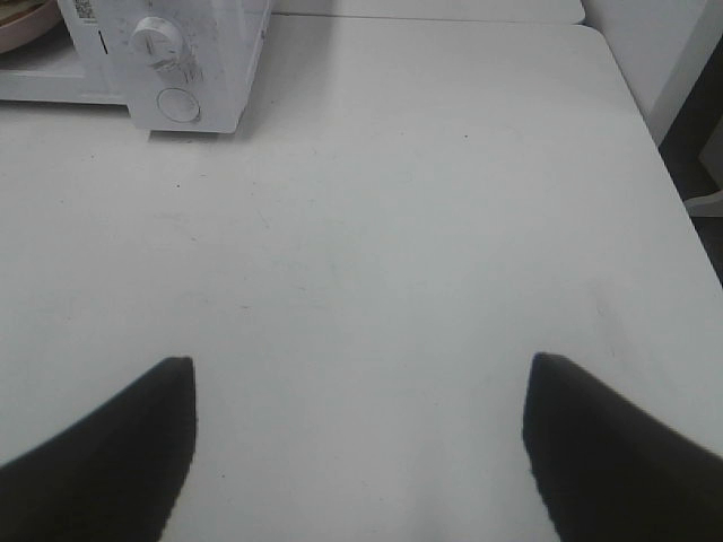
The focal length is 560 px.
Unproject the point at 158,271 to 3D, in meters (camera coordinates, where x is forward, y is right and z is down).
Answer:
(0.438, -0.157, 0.018)

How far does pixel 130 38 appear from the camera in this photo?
0.433 m

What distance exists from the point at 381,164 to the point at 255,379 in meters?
0.238

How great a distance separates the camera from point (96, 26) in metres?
0.443

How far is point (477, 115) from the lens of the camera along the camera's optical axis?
575 millimetres

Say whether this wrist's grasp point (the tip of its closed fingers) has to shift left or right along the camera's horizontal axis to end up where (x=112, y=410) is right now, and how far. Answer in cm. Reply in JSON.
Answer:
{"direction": "left", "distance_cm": 4.0}

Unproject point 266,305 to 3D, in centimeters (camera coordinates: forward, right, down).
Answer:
(41.9, -7.1, 4.3)

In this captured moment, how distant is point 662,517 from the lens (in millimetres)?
73

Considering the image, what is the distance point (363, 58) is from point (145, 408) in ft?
1.957

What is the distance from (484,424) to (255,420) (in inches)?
5.76

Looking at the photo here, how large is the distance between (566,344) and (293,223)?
233 mm

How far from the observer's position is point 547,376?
0.109 m

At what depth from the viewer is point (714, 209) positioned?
4.637ft

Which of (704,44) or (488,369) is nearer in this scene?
(488,369)

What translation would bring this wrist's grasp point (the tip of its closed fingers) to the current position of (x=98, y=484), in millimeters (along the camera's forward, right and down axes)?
(-43, -36, 1)

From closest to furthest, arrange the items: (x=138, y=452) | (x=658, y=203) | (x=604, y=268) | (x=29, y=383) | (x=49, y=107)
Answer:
(x=138, y=452) → (x=29, y=383) → (x=604, y=268) → (x=658, y=203) → (x=49, y=107)

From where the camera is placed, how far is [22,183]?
0.497m

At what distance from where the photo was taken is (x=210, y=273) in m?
0.438

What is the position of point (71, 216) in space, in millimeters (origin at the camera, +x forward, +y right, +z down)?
(473, -241, -27)

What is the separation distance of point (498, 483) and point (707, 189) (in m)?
1.529

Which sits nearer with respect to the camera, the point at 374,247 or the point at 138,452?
the point at 138,452

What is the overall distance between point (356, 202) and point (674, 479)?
1.394 ft

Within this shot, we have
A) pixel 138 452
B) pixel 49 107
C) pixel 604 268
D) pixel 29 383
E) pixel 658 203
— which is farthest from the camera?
pixel 49 107

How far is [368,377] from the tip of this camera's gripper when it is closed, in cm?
26.8

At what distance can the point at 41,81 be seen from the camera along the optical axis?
19.46 inches

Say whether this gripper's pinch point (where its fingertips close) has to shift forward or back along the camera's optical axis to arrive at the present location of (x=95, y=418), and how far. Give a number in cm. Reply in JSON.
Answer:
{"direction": "back", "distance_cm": 3.3}
